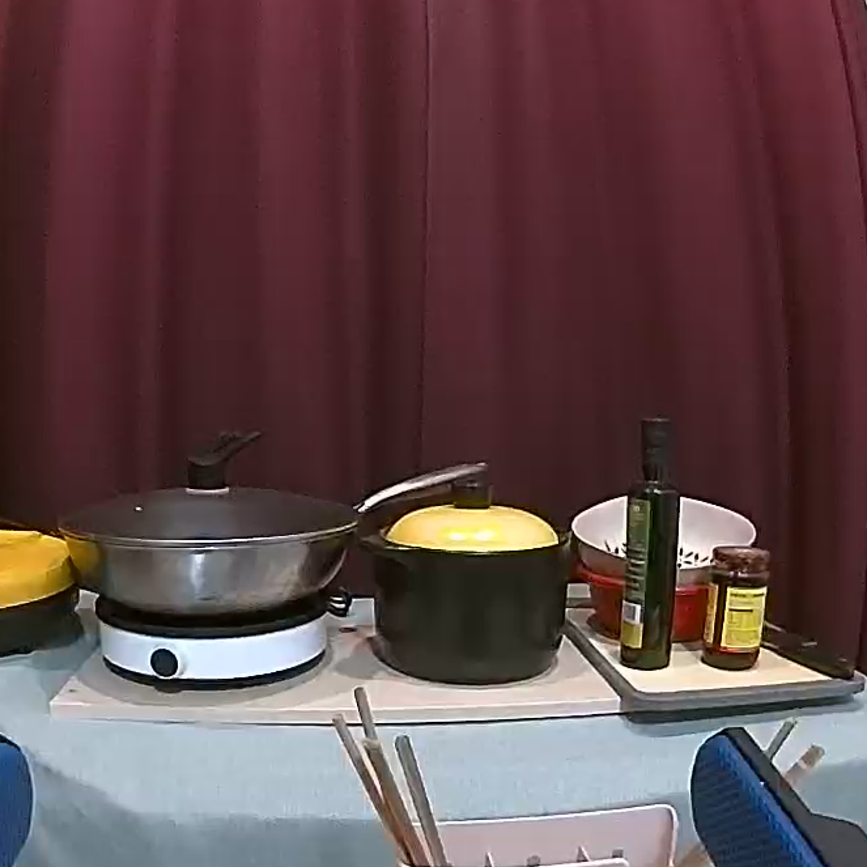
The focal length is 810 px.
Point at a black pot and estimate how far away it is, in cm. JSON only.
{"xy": [460, 617], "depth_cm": 83.6}
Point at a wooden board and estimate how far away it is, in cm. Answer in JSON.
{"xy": [685, 688], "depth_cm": 77.1}
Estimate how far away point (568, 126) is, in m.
1.111
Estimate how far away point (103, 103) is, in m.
1.096
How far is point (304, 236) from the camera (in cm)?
115.0
